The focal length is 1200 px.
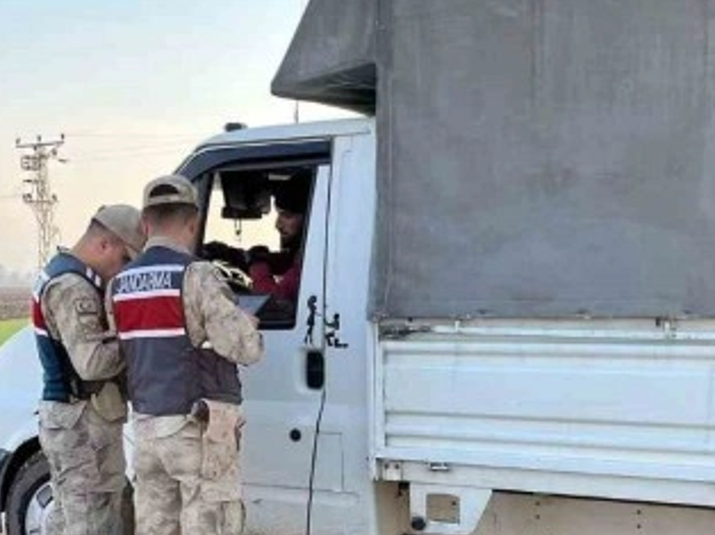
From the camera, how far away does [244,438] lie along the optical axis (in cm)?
517

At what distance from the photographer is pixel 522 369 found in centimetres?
442

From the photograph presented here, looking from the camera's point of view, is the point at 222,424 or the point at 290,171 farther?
the point at 290,171

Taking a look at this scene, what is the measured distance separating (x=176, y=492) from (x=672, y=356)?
1.87 metres

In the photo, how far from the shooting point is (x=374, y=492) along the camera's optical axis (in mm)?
4816

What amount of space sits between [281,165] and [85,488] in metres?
1.62

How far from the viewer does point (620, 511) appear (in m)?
4.52

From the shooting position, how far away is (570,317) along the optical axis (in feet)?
14.1

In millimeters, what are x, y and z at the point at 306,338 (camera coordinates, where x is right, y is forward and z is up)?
(-216, 5038, -297)

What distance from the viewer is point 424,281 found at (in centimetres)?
458

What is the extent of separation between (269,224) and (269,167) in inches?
10.2

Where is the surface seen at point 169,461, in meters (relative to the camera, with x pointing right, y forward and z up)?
(-0.70, 4.38, -0.71)

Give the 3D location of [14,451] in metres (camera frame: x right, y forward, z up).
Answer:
(-1.65, 5.63, -0.88)

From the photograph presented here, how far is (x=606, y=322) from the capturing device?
426 centimetres

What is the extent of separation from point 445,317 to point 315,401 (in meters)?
0.77

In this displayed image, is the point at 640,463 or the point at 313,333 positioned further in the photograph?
the point at 313,333

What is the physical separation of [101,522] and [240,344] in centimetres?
116

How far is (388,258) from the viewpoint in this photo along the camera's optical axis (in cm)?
466

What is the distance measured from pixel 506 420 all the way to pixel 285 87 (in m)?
1.65

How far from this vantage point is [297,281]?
5133mm
